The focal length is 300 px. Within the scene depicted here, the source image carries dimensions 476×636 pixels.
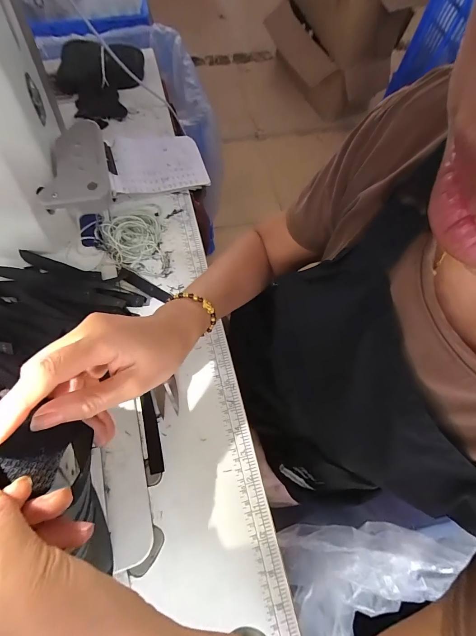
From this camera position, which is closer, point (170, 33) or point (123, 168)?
point (123, 168)

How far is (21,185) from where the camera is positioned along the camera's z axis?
303 millimetres

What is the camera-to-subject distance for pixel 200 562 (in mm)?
289

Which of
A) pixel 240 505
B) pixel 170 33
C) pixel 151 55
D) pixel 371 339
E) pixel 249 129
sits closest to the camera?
pixel 371 339

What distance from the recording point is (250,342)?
0.425m

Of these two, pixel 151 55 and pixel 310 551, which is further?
pixel 151 55

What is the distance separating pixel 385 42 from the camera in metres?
1.215

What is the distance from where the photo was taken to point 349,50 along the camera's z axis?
1190mm

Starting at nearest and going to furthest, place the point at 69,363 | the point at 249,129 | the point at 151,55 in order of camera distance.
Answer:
the point at 69,363 → the point at 151,55 → the point at 249,129

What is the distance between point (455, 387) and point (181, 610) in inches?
11.93

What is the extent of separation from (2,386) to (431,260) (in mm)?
389

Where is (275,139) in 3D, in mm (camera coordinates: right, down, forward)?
(178, -841, 1419)

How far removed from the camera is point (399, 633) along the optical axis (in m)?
0.232

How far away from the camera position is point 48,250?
0.375 m

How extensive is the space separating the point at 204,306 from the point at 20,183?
22.5cm

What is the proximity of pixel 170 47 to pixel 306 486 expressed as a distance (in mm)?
1102

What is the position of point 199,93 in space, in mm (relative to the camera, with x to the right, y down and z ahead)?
(-94, -552, 740)

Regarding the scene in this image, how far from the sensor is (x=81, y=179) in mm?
319

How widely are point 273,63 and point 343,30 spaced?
1.416ft

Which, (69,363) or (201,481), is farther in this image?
(201,481)

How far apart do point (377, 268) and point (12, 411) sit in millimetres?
237

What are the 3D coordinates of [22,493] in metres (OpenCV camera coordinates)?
(-0.110, 0.090, 0.153)

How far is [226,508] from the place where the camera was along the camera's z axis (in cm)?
30.5
